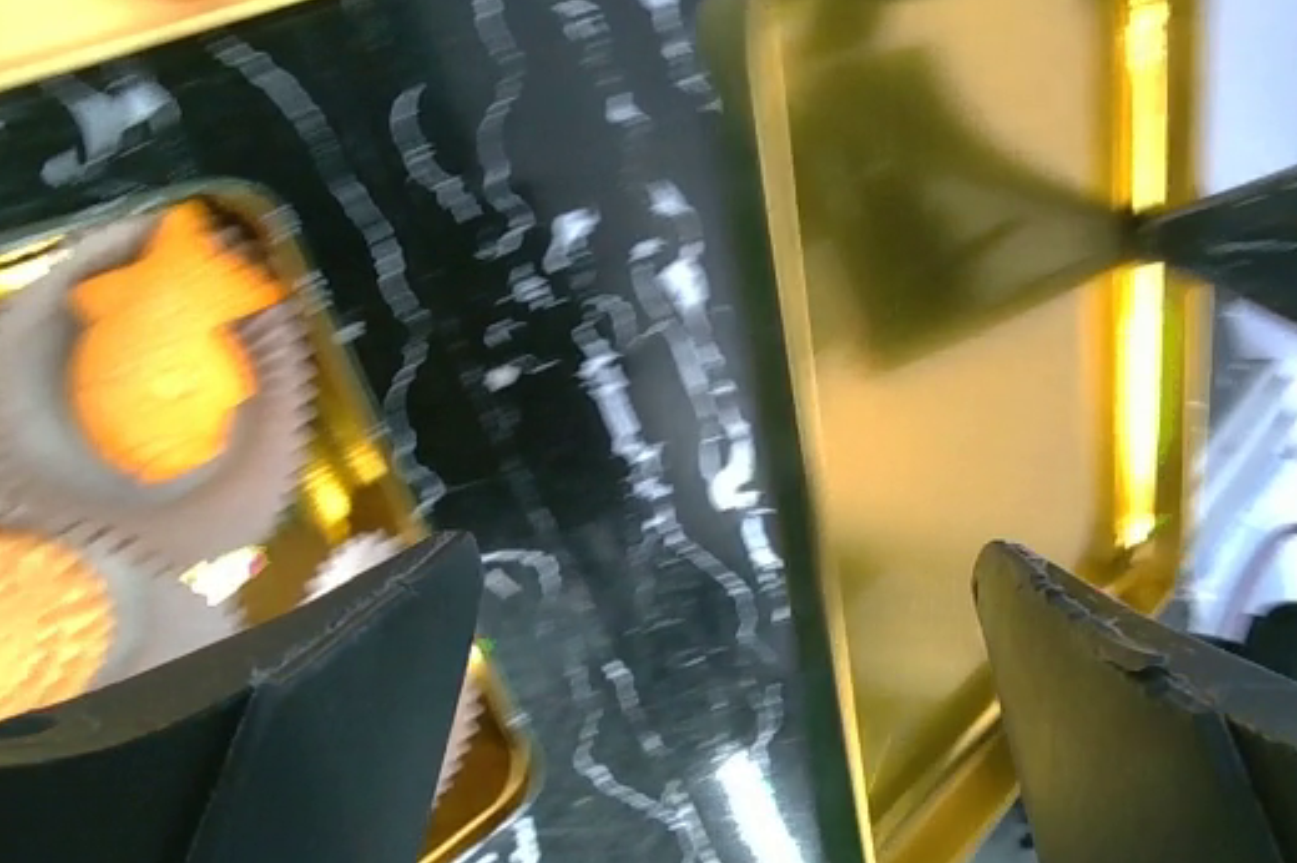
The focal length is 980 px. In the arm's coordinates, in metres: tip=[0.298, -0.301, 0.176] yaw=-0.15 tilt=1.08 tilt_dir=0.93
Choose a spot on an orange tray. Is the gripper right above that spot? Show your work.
Orange tray: pixel (28, 16)
Where the gripper would land: (385, 525)
Offset right in the picture ≈ -0.076 m
Offset up in the picture ≈ 0.118 m
Picture right, in the arm's axes = (cos(yaw), sin(yaw)) = (cos(-0.15), sin(-0.15)) = (0.989, -0.149)
Picture up, in the arm's axes = (-sin(yaw), cos(yaw)) = (0.149, 0.989)
Move = offset right × picture right + offset up × picture up = -0.076 × (0.989, -0.149) + 0.118 × (0.149, 0.989) = (-0.058, 0.128) m
Target = tip + move = (0.298, -0.301) + (-0.058, 0.128) = (0.240, -0.173) m
Distance to move = √((-0.058)² + 0.128²) = 0.141 m
Lined up (within 0.02 m)? 0.141 ≥ 0.02, so no
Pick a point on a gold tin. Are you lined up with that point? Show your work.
Gold tin: pixel (966, 98)
Where the gripper would land: (385, 525)
Offset right in the picture ≈ 0.070 m
Offset up in the picture ≈ 0.092 m
Picture right, in the arm's axes = (cos(yaw), sin(yaw)) = (cos(-0.15), sin(-0.15)) = (0.989, -0.149)
Picture up, in the arm's axes = (-sin(yaw), cos(yaw)) = (0.149, 0.989)
Move = offset right × picture right + offset up × picture up = 0.070 × (0.989, -0.149) + 0.092 × (0.149, 0.989) = (0.083, 0.081) m
Target = tip + move = (0.298, -0.301) + (0.083, 0.081) = (0.381, -0.220) m
Distance to move = √(0.083² + 0.081²) = 0.116 m
Lined up (within 0.02 m)? 0.116 ≥ 0.02, so no
